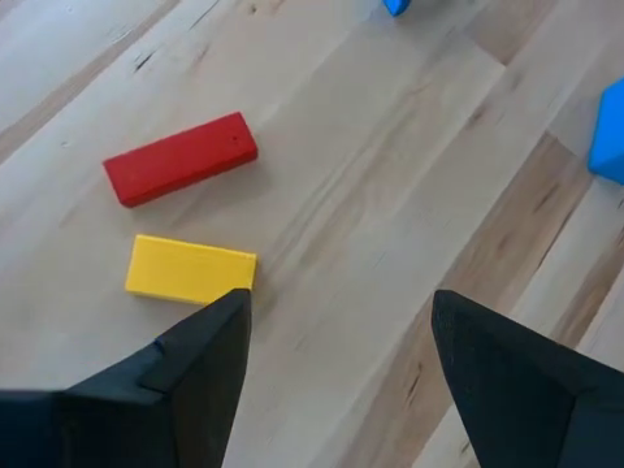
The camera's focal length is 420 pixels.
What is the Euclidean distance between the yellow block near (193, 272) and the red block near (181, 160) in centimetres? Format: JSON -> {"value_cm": 5.9}
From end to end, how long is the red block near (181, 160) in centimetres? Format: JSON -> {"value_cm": 7.6}
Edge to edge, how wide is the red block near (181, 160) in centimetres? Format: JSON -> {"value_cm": 2.7}
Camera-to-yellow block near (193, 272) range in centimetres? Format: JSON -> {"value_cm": 21.0}
